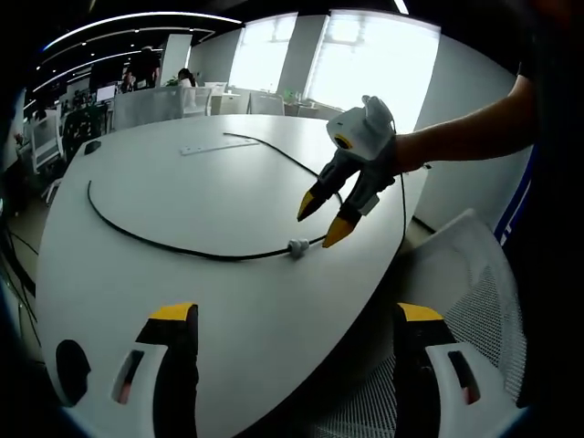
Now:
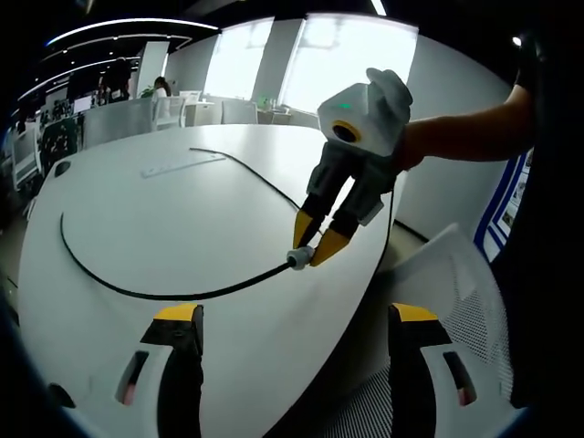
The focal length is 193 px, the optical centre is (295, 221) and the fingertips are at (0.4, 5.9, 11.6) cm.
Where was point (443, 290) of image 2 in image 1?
[459, 272]
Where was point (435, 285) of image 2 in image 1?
[452, 263]
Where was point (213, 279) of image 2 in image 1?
[246, 243]
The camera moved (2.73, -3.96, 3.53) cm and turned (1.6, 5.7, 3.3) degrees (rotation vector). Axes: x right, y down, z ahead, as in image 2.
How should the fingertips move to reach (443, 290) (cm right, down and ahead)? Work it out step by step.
In image 1: (459, 272)
Lens distortion: too large to triangulate
Depth by eye ≈ 22.2 cm
Right of the camera ≈ 23.1 cm
Down from the camera ≈ 10.9 cm
From the fingertips = (right, down, depth) - fingertips = (23.1, 10.9, 22.2) - (0.4, 5.9, 11.6) = (22.7, 5.0, 10.6) cm
Would the fingertips close on that exact spot? no
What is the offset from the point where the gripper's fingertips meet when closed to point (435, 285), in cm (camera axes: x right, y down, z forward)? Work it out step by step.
In image 1: (452, 263)
Lens distortion: too large to triangulate
Depth by eye ≈ 24.3 cm
Right of the camera ≈ 23.1 cm
Down from the camera ≈ 10.5 cm
From the fingertips = (right, down, depth) - fingertips = (23.1, 10.5, 24.3) - (0.4, 5.9, 11.6) = (22.7, 4.6, 12.7) cm
Would the fingertips close on that exact spot? no
